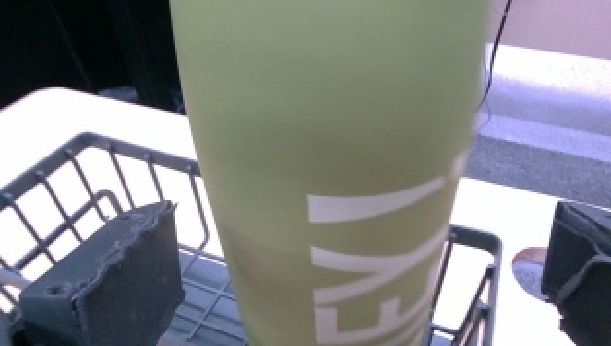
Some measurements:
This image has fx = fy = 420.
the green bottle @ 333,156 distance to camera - 8.0 cm
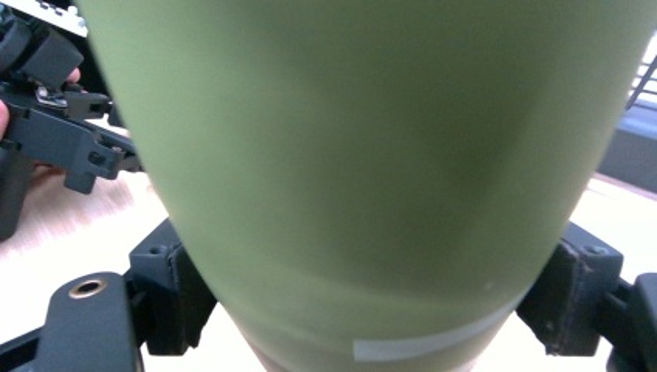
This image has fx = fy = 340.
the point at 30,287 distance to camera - 21.1 cm
